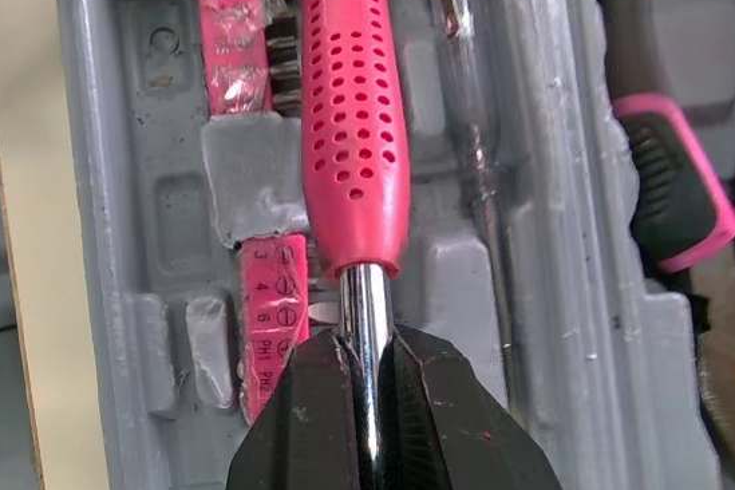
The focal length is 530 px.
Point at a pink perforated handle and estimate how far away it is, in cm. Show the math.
Location: (355, 139)
Edges: (302, 127), (404, 127)
Span in the image = 404 - 302 = 102 px
Real span ≈ 2.2 cm
Distance = focal length × real span / span in the image = 530 × 2.2 / 102 = 11.4 cm
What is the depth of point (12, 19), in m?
0.156
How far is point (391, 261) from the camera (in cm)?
10.2
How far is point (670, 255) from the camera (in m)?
0.125
